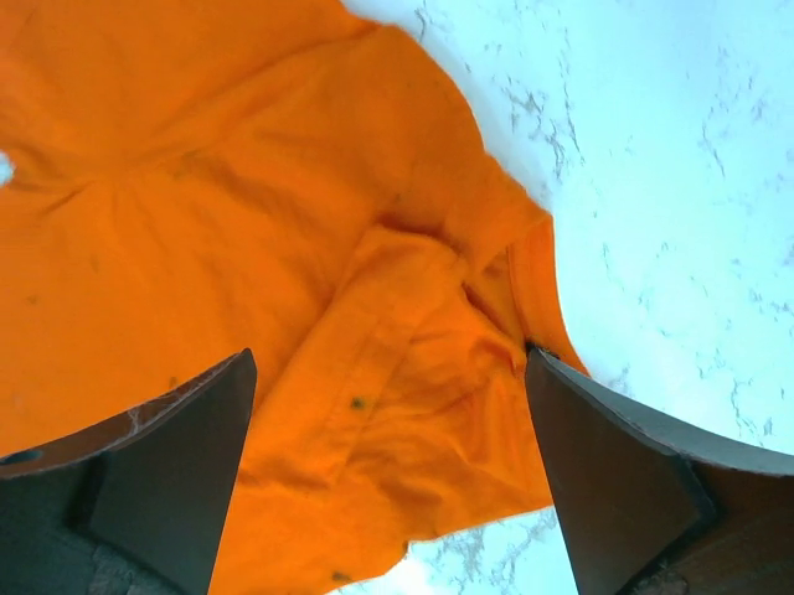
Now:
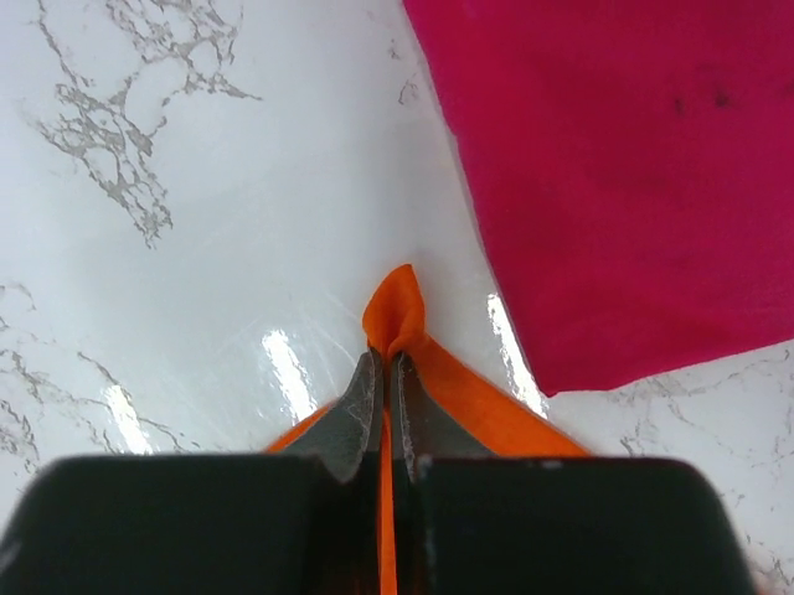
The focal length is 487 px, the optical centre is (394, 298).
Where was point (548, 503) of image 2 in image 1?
on the gripper
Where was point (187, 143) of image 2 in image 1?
out of view
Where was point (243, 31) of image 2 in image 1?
out of view
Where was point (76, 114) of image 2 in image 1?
out of view
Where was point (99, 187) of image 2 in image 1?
out of view
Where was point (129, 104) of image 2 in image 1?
out of view
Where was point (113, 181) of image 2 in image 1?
out of view
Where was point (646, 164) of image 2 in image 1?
out of view
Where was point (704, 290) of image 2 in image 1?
out of view
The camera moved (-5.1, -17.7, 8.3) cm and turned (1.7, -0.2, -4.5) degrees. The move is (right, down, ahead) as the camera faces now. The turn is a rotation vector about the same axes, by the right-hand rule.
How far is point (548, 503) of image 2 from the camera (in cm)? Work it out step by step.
In image 1: it moves with the camera, so can't triangulate
Depth ≈ 3.2 cm
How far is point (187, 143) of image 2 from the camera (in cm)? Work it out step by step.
In image 1: out of view, so can't triangulate
Depth ≈ 14.3 cm
